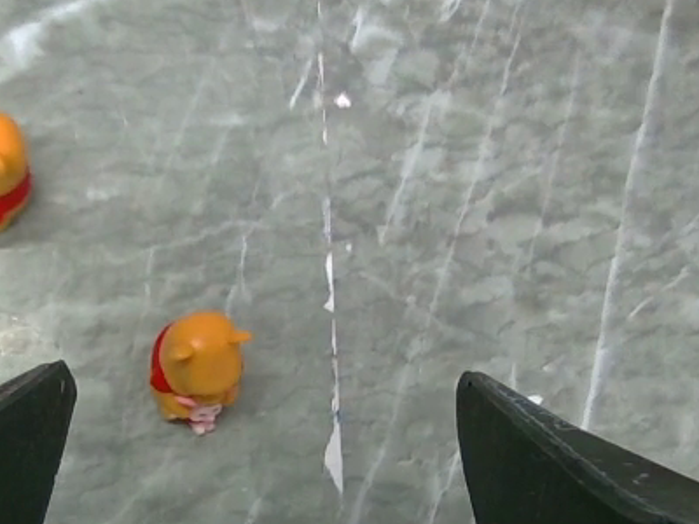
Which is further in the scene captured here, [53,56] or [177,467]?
[53,56]

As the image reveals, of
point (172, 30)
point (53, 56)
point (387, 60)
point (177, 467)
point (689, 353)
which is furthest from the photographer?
point (689, 353)

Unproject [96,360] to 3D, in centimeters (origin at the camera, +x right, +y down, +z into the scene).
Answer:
(-8.3, 3.2, 21.7)

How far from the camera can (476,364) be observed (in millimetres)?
272

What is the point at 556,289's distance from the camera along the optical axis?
11.69 inches

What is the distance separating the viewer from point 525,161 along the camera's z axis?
308 millimetres

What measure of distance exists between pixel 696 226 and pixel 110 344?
10.74 inches

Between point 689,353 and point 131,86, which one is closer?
point 131,86

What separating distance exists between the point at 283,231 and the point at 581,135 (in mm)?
154

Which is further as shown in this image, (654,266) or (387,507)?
(654,266)

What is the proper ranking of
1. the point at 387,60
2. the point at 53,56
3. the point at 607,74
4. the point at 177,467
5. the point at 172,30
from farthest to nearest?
the point at 607,74
the point at 387,60
the point at 172,30
the point at 53,56
the point at 177,467

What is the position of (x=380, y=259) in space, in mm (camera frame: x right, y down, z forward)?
(11, -1, 268)

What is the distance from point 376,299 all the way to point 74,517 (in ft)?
0.429

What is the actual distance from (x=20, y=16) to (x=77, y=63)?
2.6 centimetres

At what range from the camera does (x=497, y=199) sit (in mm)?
297

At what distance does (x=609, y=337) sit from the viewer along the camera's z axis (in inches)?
11.83

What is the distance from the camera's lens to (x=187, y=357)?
0.183 meters

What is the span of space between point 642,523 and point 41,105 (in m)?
0.227

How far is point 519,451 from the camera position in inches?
4.30

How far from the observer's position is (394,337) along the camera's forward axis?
261 mm

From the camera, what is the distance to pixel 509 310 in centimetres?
28.5

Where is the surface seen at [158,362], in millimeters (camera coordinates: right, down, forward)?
(-59, 31, 204)

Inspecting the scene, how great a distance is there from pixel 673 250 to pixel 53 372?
286 millimetres
